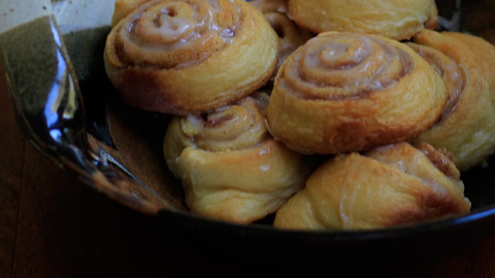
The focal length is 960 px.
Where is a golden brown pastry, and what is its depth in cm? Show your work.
Pixel: (378, 191)
Opposite edges: (279, 209), (458, 177)
Apparent size = √((458 − 279)² + (209 − 177)²) = 182 px
Physical size ≈ 6.8 cm
Distance = focal length × physical size ÷ apparent size = 960 × 6.8 ÷ 182 = 35.9 cm
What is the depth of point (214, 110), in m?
0.399
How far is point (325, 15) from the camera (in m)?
0.428
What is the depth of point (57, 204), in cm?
42.0
